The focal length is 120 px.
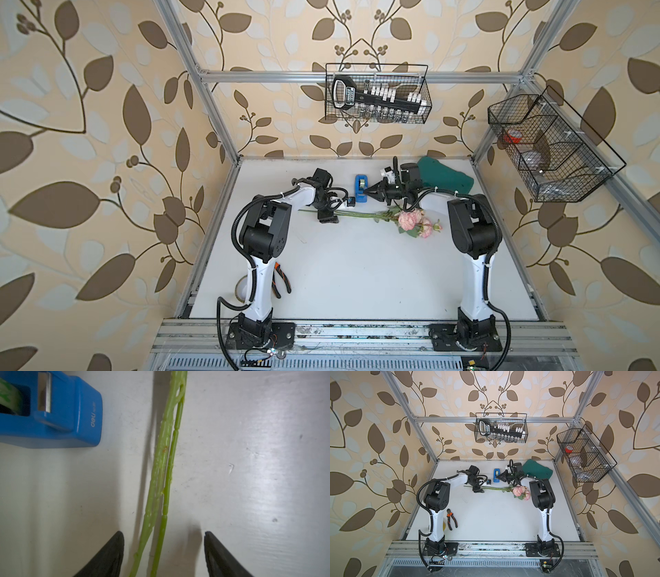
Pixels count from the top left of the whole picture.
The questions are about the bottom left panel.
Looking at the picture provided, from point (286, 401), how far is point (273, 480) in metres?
0.059

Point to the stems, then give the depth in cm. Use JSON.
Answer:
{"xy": [161, 478], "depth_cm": 10.4}

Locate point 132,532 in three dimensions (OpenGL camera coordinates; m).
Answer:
(-0.032, -0.056, -0.116)

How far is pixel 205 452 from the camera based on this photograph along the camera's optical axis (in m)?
0.101

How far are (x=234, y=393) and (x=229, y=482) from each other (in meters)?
0.069

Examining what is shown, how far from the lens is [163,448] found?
9.8 centimetres

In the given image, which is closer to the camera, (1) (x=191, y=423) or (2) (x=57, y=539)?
(1) (x=191, y=423)

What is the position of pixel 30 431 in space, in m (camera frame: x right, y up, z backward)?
(-0.107, 0.032, -0.092)

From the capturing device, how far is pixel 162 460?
0.101 meters

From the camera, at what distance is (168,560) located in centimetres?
11.0

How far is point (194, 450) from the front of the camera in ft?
0.338

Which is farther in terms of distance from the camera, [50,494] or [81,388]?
[50,494]

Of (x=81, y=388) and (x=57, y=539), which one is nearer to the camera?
(x=81, y=388)

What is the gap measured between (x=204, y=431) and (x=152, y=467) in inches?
2.19

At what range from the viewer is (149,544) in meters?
0.113

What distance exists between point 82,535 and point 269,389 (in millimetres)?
218

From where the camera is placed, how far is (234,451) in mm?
97

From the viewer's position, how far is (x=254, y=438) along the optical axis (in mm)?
95
